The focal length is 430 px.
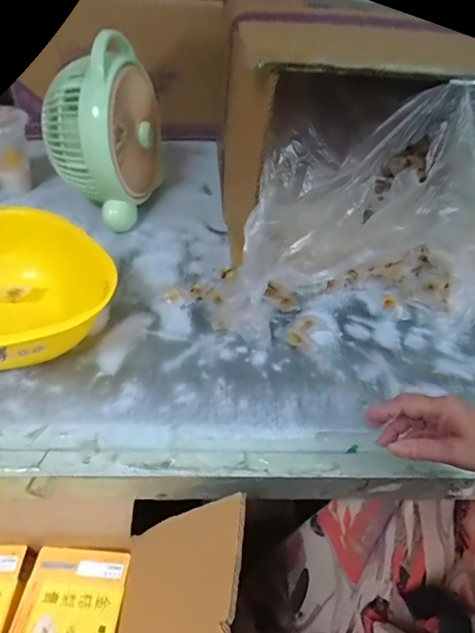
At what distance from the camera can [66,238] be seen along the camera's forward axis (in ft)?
1.732

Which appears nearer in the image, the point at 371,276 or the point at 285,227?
the point at 285,227

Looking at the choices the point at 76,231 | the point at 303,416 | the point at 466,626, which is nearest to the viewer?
the point at 466,626

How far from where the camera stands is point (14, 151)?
703 millimetres

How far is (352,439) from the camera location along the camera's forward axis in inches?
18.10

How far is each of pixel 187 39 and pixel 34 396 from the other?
0.732 m

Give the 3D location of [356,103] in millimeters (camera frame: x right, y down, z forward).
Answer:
(169, -303, 617)

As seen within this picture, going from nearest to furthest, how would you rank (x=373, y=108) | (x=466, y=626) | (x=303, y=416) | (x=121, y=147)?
(x=466, y=626) → (x=303, y=416) → (x=373, y=108) → (x=121, y=147)

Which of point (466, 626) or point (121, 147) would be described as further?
point (121, 147)

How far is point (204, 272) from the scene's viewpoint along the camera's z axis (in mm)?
628

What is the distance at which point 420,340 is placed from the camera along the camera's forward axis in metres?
0.575

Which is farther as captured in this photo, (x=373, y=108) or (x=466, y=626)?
(x=373, y=108)

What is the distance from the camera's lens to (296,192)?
53.9cm

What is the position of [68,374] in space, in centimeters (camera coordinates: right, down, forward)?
(-19.0, 6.5, 48.7)

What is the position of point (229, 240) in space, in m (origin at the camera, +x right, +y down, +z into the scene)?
(-0.013, -0.120, 0.688)

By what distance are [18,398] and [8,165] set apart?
43.1 cm

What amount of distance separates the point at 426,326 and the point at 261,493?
0.323 metres

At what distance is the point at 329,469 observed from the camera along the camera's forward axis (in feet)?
1.433

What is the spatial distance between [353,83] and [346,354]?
34.9 centimetres

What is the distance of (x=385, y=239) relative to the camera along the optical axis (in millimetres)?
503

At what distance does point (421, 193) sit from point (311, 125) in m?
0.165

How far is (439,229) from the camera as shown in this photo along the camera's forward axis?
480 mm

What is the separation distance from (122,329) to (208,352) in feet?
0.383
